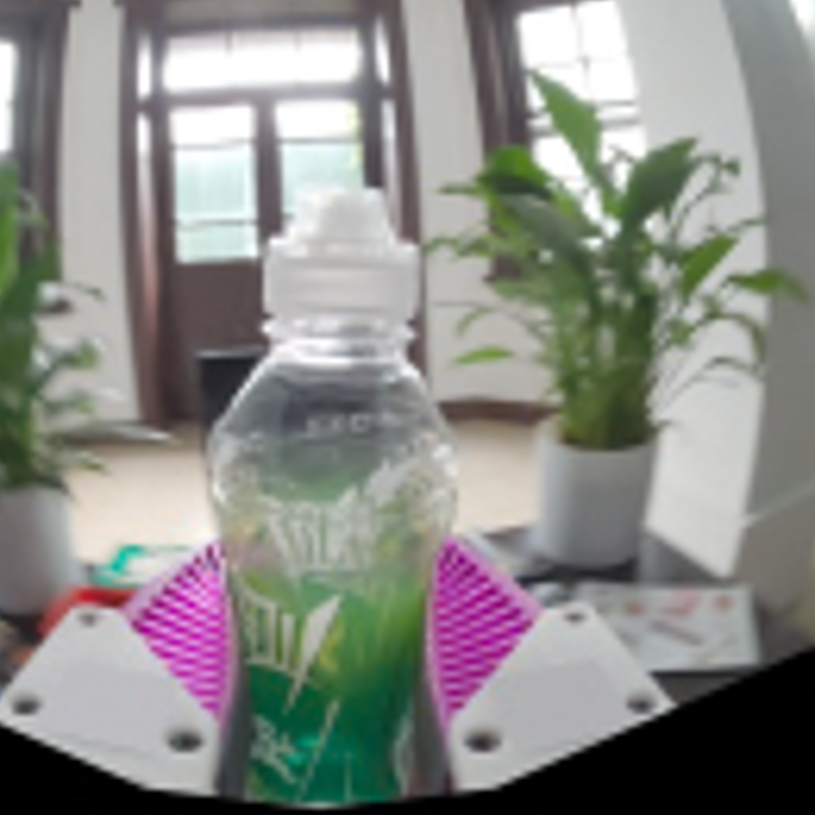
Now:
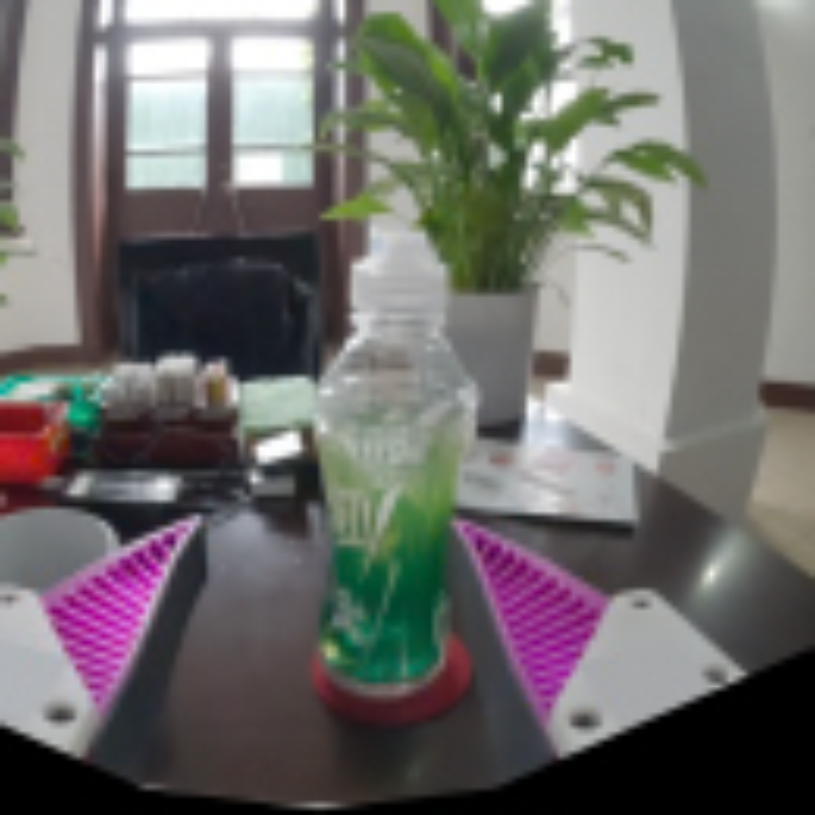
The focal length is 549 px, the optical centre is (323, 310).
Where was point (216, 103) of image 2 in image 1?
[264, 171]
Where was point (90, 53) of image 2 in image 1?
[133, 123]
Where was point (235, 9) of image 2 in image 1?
[277, 72]
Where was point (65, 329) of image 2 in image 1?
[125, 404]
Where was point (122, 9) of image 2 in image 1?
[161, 76]
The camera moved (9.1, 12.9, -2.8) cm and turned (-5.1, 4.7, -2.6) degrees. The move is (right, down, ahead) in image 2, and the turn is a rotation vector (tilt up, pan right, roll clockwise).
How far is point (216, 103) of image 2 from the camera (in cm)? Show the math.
Match in image 1: (264, 171)
Lens distortion: too large to triangulate
Estimated depth ~ 344.6 cm
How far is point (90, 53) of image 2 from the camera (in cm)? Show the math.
Match in image 1: (133, 123)
Lens distortion: too large to triangulate
Estimated depth ~ 297.1 cm
